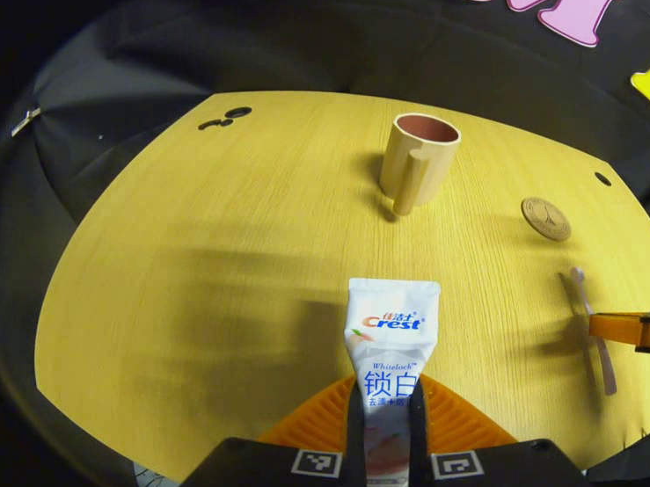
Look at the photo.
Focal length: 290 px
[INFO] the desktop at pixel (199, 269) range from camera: 0.265 m
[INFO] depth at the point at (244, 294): 0.248 m
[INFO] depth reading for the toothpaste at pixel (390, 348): 0.118 m
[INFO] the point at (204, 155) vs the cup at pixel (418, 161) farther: the point at (204, 155)
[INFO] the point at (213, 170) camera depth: 0.368 m
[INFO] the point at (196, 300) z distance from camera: 0.244 m
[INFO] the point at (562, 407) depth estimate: 0.153 m
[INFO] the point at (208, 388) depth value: 0.191 m
